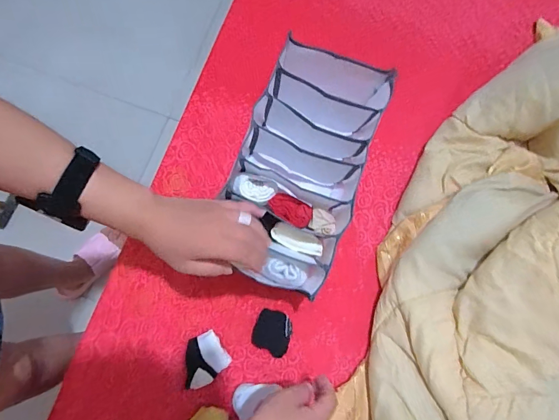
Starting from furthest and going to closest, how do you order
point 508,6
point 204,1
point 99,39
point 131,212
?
1. point 99,39
2. point 204,1
3. point 508,6
4. point 131,212

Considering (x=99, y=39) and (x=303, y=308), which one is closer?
(x=303, y=308)

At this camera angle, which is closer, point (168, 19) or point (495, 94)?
point (495, 94)

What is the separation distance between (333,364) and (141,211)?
38.8 cm

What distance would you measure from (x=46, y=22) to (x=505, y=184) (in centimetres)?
193.1

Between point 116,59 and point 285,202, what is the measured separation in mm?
1555

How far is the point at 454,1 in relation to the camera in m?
0.681

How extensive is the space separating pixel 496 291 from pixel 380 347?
0.617 ft

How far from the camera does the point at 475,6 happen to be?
685 mm

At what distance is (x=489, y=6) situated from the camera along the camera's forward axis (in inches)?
27.18

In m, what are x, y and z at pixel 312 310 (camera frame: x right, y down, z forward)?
(0.055, 0.168, 0.567)

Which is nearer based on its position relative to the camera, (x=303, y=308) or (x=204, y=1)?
(x=303, y=308)

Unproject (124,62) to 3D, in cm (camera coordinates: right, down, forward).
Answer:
(-76.2, -72.2, 166.2)

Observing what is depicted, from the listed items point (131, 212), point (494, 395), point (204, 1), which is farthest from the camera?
point (204, 1)

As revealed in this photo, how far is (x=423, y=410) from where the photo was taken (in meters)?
0.496

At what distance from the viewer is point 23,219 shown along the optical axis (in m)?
1.049

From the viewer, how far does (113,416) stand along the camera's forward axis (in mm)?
510

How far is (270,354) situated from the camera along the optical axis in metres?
0.543

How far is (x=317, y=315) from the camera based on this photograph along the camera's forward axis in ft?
1.852

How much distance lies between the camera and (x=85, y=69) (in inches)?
65.62

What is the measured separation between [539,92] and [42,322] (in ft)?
3.606

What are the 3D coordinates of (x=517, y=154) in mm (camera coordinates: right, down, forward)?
(400, -92, 567)

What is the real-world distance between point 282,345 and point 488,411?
301mm
